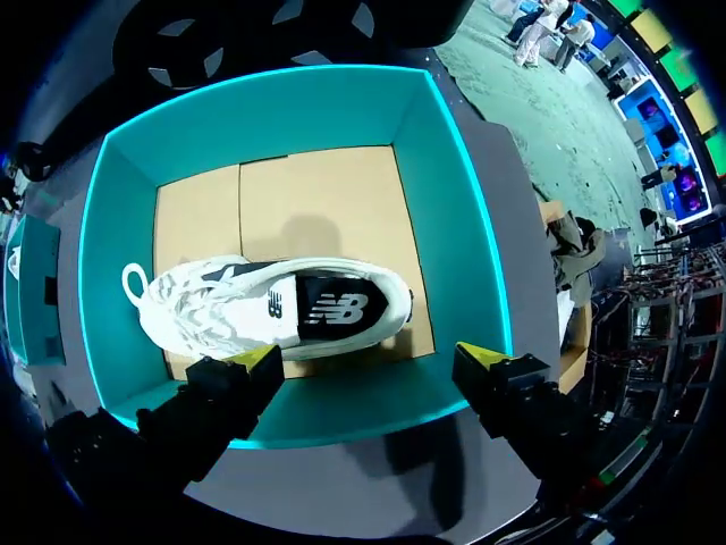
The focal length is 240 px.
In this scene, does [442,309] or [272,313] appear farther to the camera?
[442,309]

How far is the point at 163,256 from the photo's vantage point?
233mm

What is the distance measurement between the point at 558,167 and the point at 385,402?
2228 millimetres

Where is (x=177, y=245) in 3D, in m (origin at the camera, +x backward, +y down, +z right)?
(-0.239, -0.021, -0.246)

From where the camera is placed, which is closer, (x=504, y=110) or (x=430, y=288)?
(x=430, y=288)

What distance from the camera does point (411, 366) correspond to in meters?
0.240

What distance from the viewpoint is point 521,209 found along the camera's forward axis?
349 mm

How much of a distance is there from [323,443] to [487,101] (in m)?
2.111

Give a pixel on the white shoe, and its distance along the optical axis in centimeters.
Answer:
[273,312], 16.1 centimeters

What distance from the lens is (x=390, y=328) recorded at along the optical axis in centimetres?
15.8

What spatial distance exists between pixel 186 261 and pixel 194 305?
11.8 cm

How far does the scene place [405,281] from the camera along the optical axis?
0.285 m

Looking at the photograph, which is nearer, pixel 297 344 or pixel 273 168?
pixel 297 344

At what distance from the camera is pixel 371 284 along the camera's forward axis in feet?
0.749

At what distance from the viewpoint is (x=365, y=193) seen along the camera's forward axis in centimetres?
29.2

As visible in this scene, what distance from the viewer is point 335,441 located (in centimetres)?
12.1

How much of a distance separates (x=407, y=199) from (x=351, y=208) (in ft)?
0.235

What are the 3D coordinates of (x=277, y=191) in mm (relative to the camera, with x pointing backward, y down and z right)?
(-273, -86, -111)
